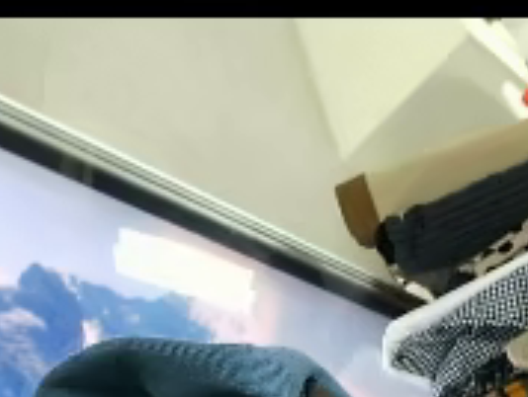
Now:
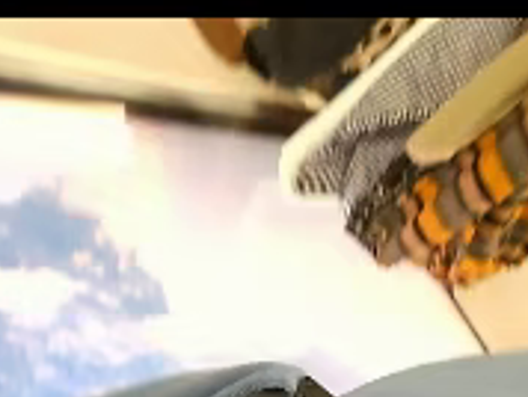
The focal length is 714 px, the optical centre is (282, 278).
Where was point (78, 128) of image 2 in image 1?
[220, 260]
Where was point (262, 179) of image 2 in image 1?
[364, 346]
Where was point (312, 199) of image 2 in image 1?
[406, 377]
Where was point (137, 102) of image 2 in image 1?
[274, 252]
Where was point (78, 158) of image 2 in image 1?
[214, 284]
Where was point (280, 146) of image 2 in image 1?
[386, 325]
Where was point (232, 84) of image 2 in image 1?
[357, 259]
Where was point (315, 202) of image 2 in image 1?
[408, 380]
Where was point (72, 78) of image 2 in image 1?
[226, 219]
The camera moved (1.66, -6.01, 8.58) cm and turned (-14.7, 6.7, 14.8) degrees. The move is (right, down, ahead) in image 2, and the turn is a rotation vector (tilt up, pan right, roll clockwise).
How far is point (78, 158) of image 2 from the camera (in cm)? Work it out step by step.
In image 1: (214, 284)
Lens distortion: small
With the camera's turn undone = (214, 284) rotated by (14.7, -6.7, -14.8) degrees = (105, 127)
Shift in y = 127 - 158 = -31 px
Pixels from centre = 127 - 278 = -151 px
Depth = (focal length · move down - pixels from centre · move ahead) / shift = (714 · (-6.01) - (-151) · 8.58) / (-31) = (-4291.14 - (-1295.58)) / (-31) = -2995.56 / (-31) = 96.6 cm
